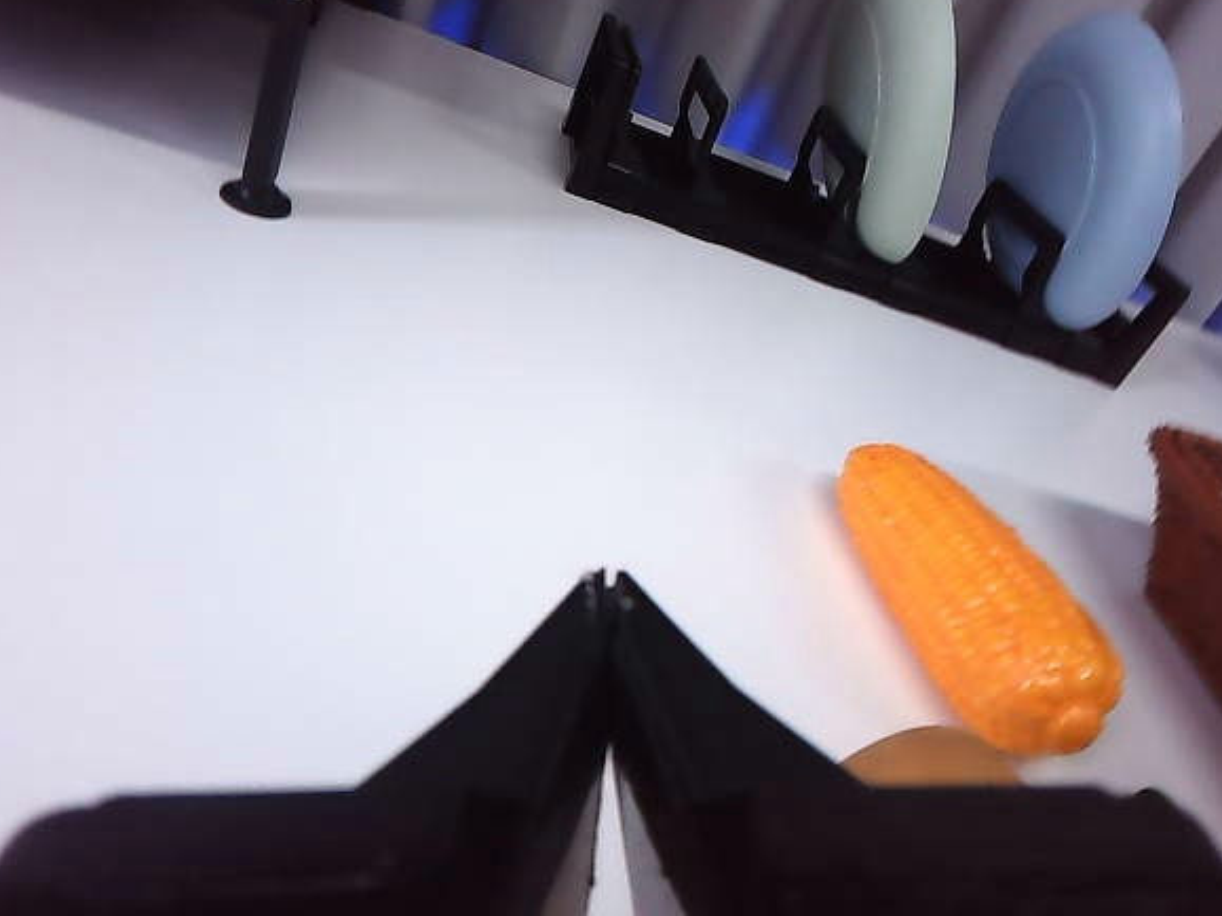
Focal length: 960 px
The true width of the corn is 48 millimetres.
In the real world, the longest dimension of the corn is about 132 millimetres.
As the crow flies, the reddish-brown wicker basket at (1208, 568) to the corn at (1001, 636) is 151 millimetres.
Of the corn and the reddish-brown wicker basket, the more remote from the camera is the reddish-brown wicker basket.
